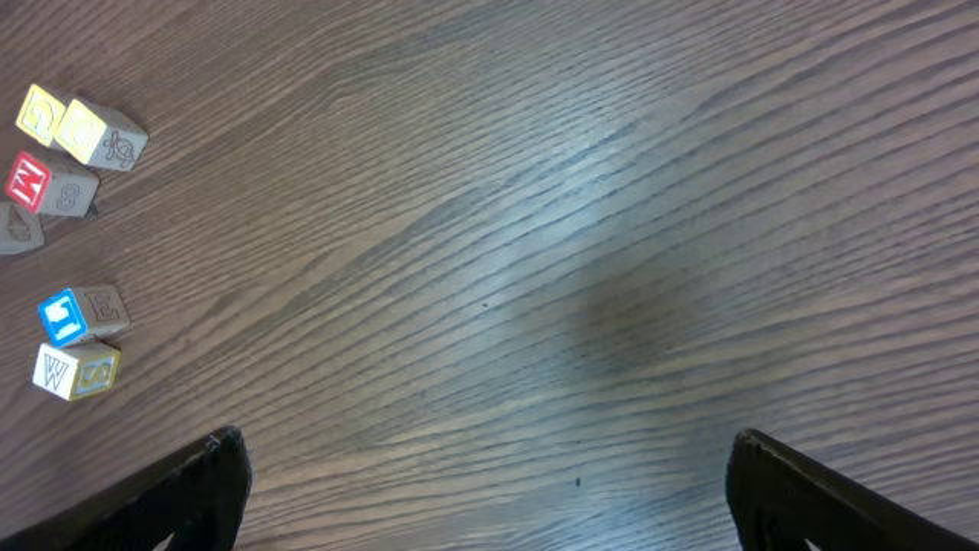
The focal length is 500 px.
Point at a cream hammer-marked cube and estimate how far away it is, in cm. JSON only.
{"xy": [46, 101], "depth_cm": 30.1}
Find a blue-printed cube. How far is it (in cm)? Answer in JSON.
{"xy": [83, 314], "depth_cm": 30.6}
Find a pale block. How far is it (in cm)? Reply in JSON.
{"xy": [52, 185], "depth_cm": 30.8}
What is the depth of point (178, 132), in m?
0.32
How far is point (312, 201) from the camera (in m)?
0.30
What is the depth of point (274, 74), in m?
0.30
